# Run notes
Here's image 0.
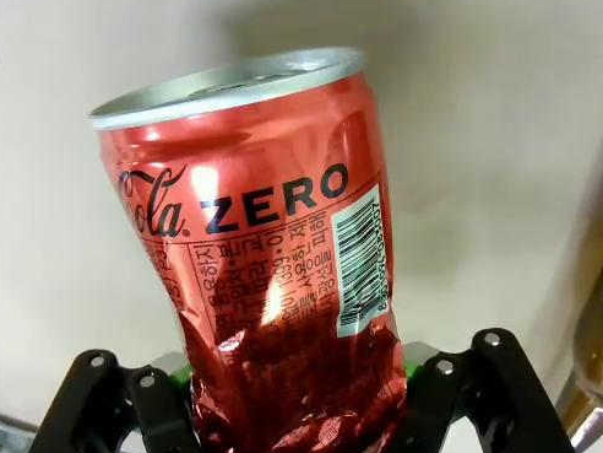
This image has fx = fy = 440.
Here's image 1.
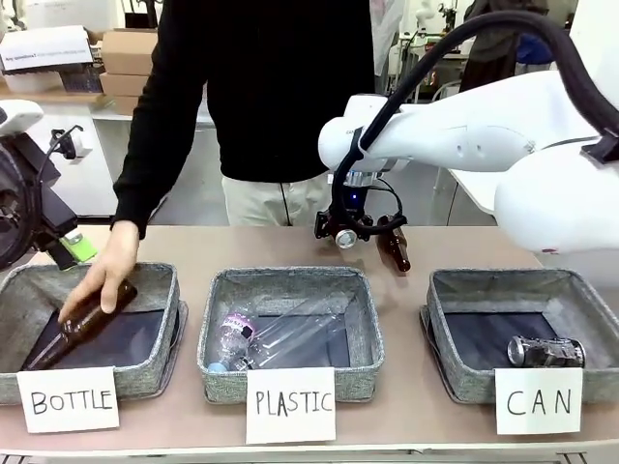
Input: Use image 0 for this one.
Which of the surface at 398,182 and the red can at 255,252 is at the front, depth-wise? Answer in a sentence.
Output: Pretty sure it's the red can at 255,252.
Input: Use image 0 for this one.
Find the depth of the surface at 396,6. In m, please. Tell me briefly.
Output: 0.112 meters or so.
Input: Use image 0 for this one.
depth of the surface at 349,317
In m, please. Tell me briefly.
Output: About 0.091 meters.
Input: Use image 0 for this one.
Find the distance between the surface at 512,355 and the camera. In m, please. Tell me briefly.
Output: Roughly 0.104 meters from the viewpoint.
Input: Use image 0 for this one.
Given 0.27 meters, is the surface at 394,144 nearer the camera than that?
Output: Yes.
